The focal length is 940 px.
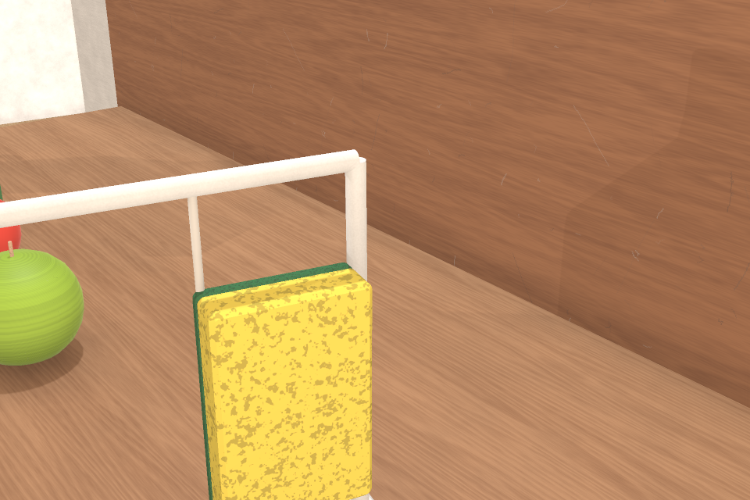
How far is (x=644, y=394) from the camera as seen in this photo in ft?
1.957

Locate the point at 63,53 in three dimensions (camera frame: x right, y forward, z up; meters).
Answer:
(-1.319, 3.997, 0.833)

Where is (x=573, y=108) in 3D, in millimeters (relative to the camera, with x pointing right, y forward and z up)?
(133, 633, 95)

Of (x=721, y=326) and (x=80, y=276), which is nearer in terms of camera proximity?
(x=721, y=326)

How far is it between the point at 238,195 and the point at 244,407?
0.567 m

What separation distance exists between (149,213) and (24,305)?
0.302 metres

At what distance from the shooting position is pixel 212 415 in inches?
15.20

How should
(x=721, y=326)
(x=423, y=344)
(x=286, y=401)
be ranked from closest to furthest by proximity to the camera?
(x=286, y=401) → (x=721, y=326) → (x=423, y=344)

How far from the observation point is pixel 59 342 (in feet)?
2.024

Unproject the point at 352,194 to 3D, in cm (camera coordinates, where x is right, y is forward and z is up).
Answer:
(-0.9, 39.4, 2.3)

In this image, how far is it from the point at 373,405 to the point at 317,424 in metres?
0.187

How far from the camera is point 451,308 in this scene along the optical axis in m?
0.707

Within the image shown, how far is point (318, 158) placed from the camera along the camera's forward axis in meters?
0.382

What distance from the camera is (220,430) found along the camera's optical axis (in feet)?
1.254

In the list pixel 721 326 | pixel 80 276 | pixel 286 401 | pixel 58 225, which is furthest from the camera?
pixel 58 225

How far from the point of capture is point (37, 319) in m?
0.598

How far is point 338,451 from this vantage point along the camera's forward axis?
1.352ft

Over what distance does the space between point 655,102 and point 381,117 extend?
0.280 meters

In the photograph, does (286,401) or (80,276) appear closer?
(286,401)

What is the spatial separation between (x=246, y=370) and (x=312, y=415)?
0.132 ft

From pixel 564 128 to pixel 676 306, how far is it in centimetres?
14.1

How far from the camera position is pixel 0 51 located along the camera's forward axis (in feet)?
12.682

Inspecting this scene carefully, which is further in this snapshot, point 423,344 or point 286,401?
point 423,344
